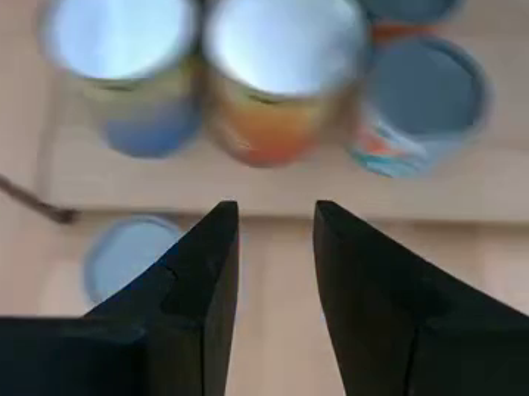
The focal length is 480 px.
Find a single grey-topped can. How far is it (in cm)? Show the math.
Position in the image: (124, 262)
Edges: (84, 284), (162, 219)
Span in pixels = √((162 − 84)² + (284 − 219)²) = 102 px
Real span ≈ 5.8 cm
Depth = focal length × real span / span in pixels = 480 × 5.8 / 102 = 27.3 cm
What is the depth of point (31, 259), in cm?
31.2
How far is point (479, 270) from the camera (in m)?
0.312
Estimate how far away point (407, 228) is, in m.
0.321
